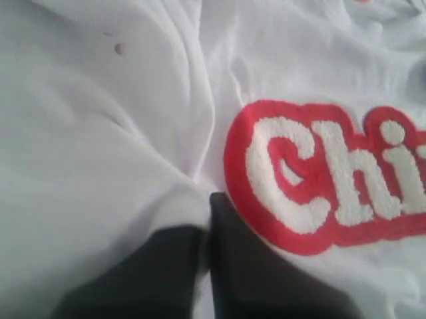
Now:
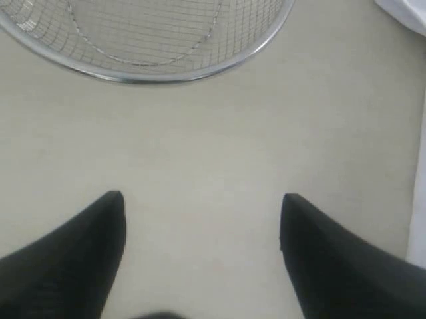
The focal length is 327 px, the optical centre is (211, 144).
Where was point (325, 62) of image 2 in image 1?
out of view
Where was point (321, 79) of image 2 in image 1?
out of view
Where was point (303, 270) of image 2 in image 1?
on the gripper
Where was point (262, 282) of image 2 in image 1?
out of view
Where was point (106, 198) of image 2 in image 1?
on the gripper
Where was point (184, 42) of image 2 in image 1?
out of view
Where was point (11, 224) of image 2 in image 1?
out of view
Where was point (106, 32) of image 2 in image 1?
out of view
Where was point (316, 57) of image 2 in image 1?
out of view
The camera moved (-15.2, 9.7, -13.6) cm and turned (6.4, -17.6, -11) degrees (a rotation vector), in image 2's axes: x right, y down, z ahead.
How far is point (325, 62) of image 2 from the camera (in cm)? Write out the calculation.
Match in image 1: out of view, so can't triangulate
Depth ≈ 26.7 cm
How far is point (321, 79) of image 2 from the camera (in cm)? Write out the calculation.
Match in image 1: out of view, so can't triangulate
Depth ≈ 26.0 cm
